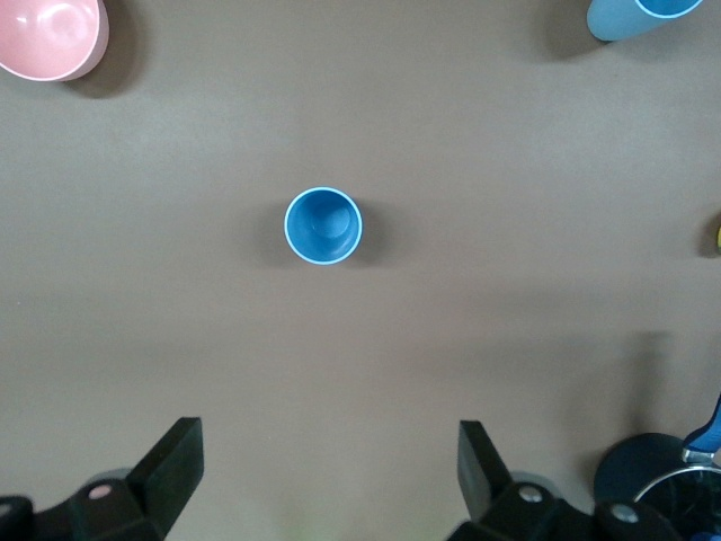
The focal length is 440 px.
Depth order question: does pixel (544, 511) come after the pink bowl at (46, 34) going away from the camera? No.
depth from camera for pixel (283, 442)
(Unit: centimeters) 60.5 cm.
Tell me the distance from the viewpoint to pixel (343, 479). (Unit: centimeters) 61.7 cm.
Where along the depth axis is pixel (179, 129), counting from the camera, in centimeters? 52.4 cm.
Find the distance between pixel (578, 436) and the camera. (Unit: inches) 23.7 in.
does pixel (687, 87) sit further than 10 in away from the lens Yes.
